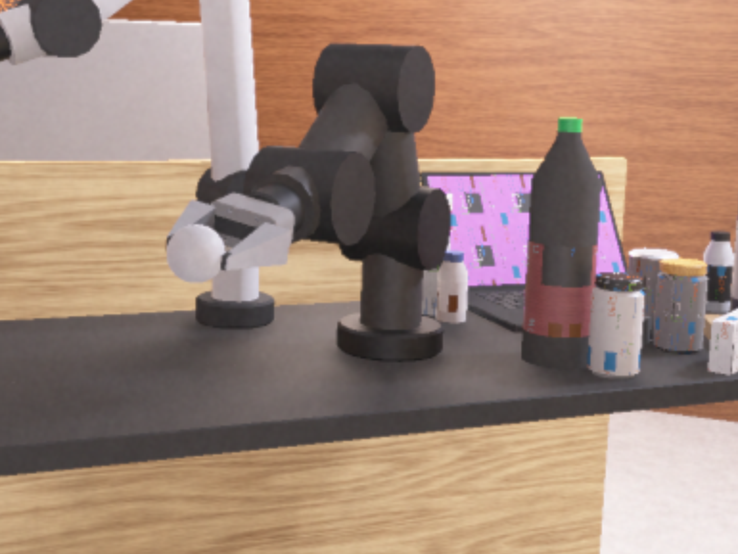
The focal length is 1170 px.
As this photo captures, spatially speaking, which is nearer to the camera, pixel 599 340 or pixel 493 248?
pixel 599 340

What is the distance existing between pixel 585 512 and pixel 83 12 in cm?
156.8

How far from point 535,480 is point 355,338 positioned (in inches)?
41.33

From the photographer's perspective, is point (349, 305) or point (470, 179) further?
point (470, 179)

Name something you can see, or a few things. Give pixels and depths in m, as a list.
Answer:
- ball (194, 253): 1.104 m
- box (733, 342): 1.478 m
- jar (681, 305): 1.566 m

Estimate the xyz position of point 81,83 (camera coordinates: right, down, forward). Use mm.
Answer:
(-665, -447, 2668)

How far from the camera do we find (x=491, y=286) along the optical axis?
1903 millimetres

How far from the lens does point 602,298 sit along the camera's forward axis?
143.4 centimetres

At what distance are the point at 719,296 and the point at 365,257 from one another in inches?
25.94

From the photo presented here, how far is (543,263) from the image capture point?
147.0 centimetres

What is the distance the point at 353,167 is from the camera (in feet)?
4.30

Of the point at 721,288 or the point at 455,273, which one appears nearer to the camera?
the point at 455,273

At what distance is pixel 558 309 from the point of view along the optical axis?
1.47 meters

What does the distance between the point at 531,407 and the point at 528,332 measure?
165 millimetres

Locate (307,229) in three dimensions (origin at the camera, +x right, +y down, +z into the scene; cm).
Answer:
(-6.7, -5.2, 127.8)

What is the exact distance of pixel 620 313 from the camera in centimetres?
142.8

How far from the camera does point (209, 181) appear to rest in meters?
1.62

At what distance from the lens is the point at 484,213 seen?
194.9 centimetres
